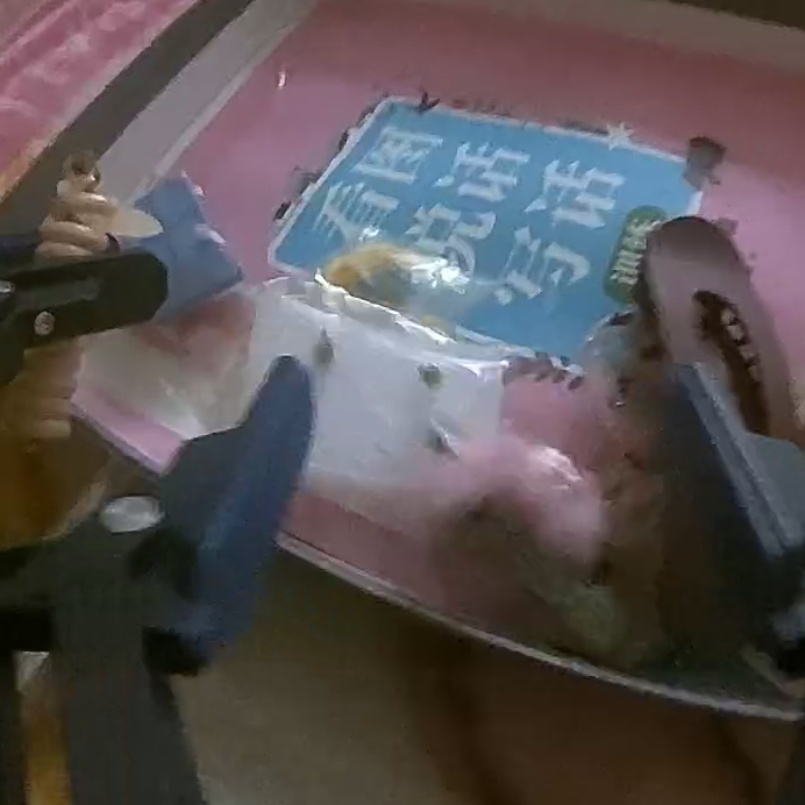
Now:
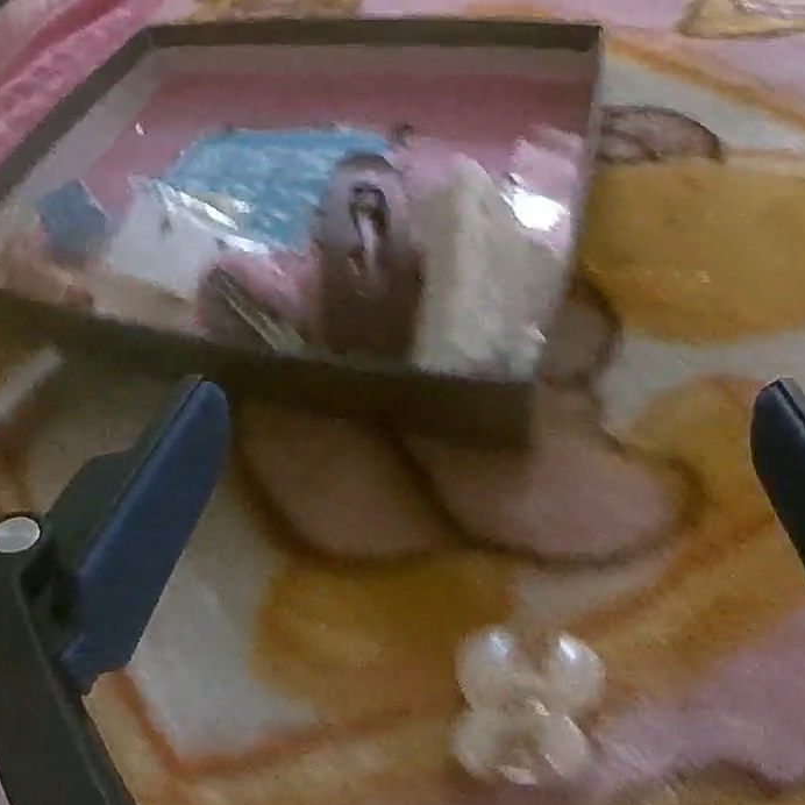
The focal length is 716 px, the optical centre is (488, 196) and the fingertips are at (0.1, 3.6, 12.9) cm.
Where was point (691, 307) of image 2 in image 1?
out of view
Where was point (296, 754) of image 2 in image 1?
out of view
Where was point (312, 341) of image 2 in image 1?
[627, 598]
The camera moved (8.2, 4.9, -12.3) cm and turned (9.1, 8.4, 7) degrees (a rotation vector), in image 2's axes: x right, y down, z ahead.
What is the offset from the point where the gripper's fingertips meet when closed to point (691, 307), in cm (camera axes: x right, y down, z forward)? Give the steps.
In image 1: out of view, so can't triangulate
Estimated depth ≈ 26.3 cm
Right of the camera ≈ 7.7 cm
Down from the camera ≈ 4.2 cm
Offset = (right, down, depth) − fingertips = (7.7, 4.2, 26.3) − (0.1, 3.6, 12.9) = (7.6, 0.6, 13.4) cm
Would the fingertips close on that exact spot? no
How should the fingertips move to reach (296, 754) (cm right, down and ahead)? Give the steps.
In image 1: out of view, so can't triangulate
Estimated depth ≈ 14.3 cm
Right of the camera ≈ -5.2 cm
Down from the camera ≈ 14.9 cm
Offset = (right, down, depth) − fingertips = (-5.2, 14.9, 14.3) − (0.1, 3.6, 12.9) = (-5.3, 11.3, 1.4) cm
Would the fingertips close on that exact spot? no
